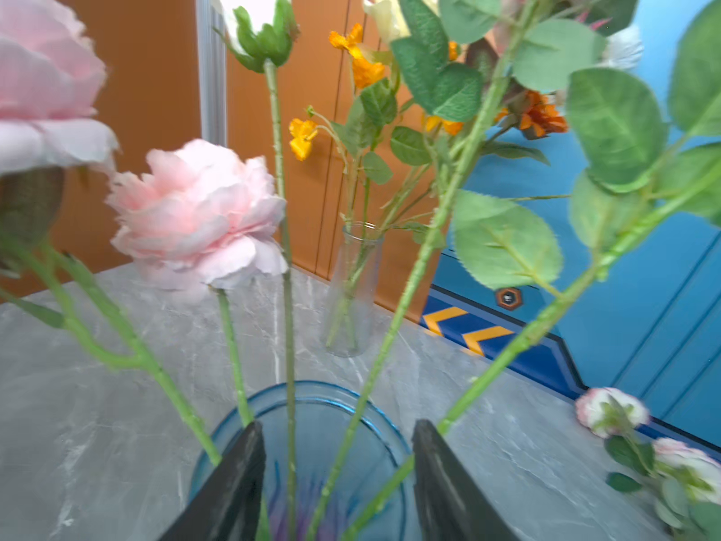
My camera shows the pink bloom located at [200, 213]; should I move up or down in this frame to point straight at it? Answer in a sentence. For the jaws to point directly at the pink bloom located at [200, 213], the camera frame direction is up.
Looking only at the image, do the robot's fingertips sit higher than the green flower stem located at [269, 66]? No.
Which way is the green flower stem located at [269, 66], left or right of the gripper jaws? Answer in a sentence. To grasp the green flower stem located at [269, 66], the jaws have to slide left.
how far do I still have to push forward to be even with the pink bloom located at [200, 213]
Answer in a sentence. Only counting the approach direction, the pink bloom located at [200, 213] is forward of the fingertip plane by 1.9 in.
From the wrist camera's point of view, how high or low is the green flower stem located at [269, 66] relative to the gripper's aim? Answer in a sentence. Aligning the fingers with the green flower stem located at [269, 66], as seen in the wrist camera, takes a vertical move of 4.1 in up.
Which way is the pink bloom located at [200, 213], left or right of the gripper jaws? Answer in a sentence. In the photo, the pink bloom located at [200, 213] is found to the left of the gripper.
